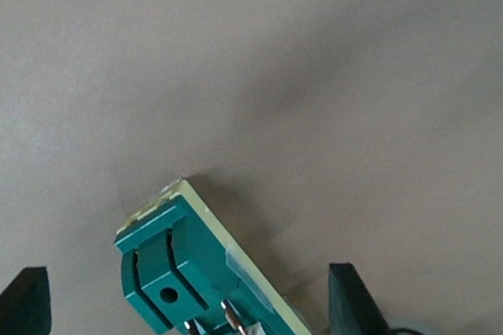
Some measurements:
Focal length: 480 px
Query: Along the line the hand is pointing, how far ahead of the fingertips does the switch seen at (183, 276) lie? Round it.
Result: 0.05m
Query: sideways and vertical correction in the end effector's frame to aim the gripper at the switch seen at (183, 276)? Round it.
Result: left 0.01m, down 0.03m
